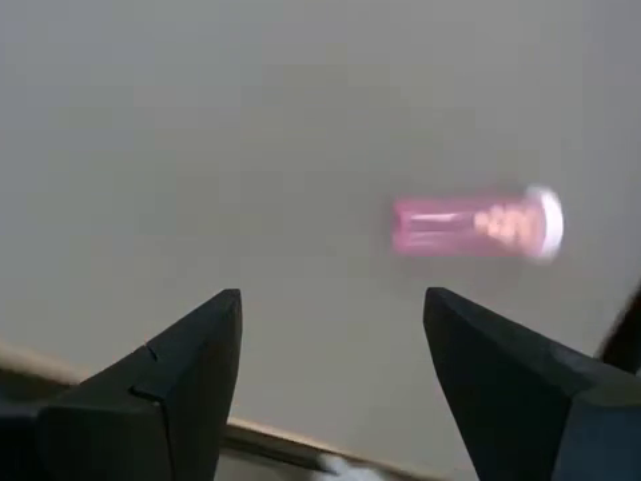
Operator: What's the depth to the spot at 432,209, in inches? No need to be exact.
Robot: Approximately 7 inches.
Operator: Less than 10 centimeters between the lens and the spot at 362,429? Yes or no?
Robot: No.
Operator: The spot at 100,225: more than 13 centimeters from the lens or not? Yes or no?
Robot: Yes.
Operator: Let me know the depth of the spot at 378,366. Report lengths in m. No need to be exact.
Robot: Approximately 0.21 meters.
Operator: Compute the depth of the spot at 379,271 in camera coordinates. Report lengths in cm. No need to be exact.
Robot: Approximately 19 centimeters.
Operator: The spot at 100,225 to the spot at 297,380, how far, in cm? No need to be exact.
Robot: Approximately 11 centimeters.
